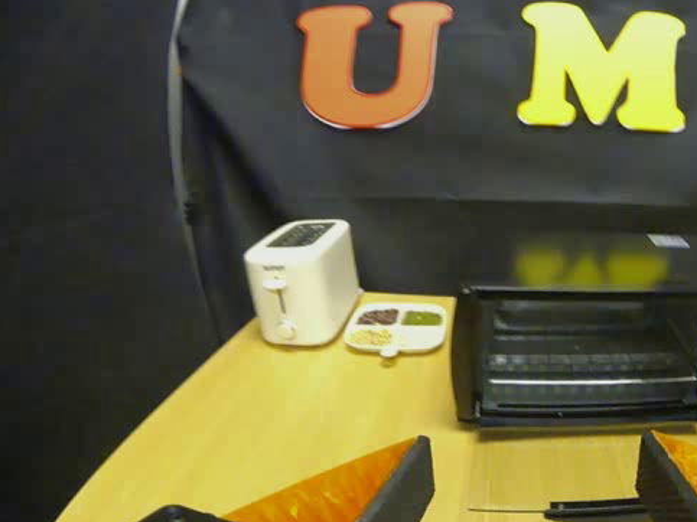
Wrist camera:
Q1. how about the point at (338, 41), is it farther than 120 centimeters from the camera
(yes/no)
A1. No.

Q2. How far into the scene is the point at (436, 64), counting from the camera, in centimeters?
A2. Around 79.8 centimeters.

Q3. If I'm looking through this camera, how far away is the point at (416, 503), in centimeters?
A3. Around 12.5 centimeters.

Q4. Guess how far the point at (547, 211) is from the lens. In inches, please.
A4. Around 31.1 inches.

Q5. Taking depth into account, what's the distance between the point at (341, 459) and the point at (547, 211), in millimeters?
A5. Around 619 millimeters.

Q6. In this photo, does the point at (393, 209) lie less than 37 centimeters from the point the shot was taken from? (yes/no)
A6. No.

